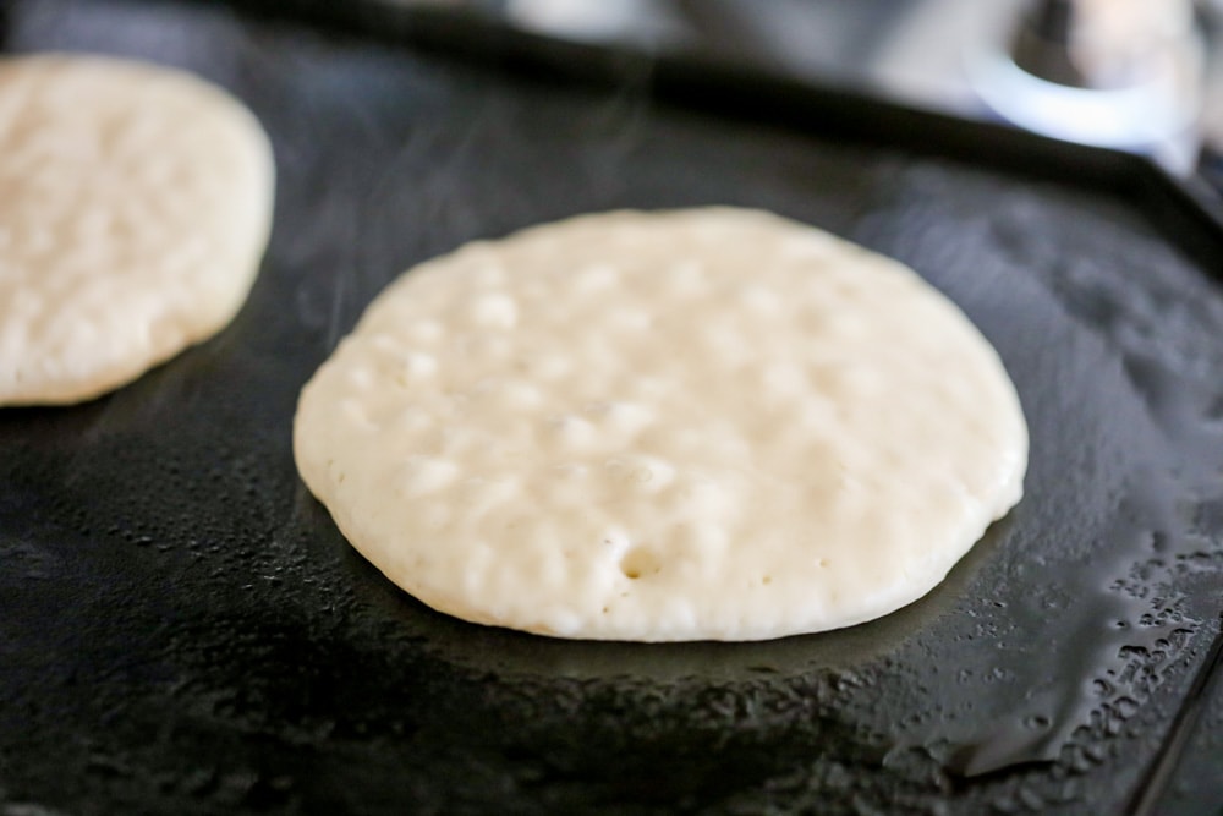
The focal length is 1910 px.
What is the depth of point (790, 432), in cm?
31.1
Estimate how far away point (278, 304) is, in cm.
35.3
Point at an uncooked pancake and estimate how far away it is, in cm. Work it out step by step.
Location: (661, 428)
Opposite edges: (300, 428), (1021, 434)
Span in pixels = sqrt((1021 - 300)^2 + (434 - 428)^2) = 721 px
Real span ≈ 11.8 cm
Distance = focal length * real span / span in pixels = 1910 * 11.8 / 721 = 31.3 cm
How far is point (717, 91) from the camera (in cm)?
41.0
